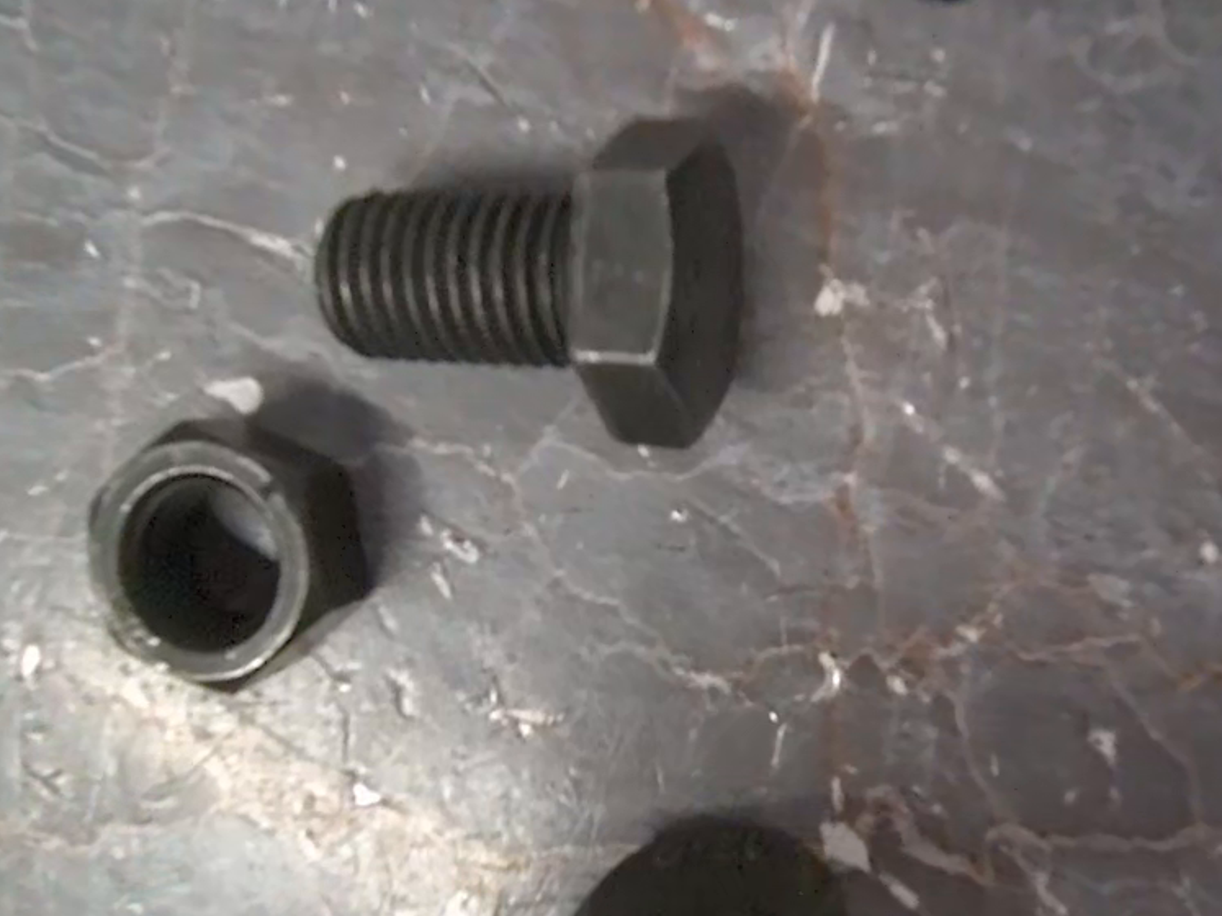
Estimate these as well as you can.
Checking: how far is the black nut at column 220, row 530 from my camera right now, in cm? about 10.4 cm
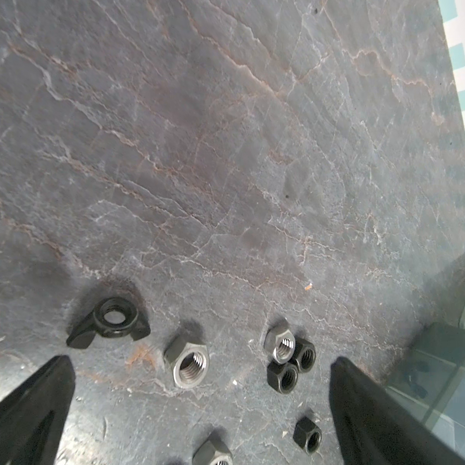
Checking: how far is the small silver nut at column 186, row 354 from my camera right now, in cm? about 14.3 cm
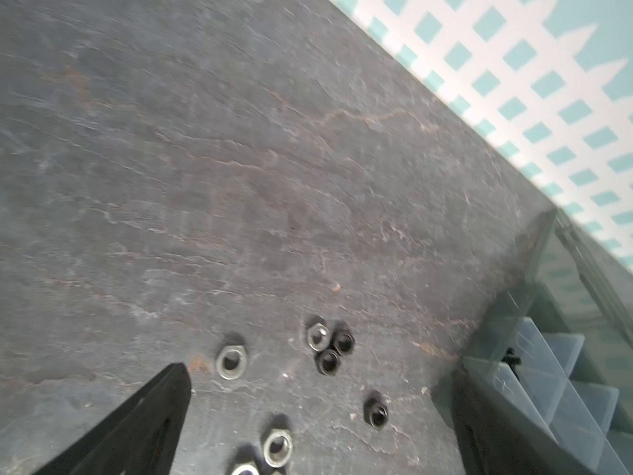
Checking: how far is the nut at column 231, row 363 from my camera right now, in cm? about 22.3 cm
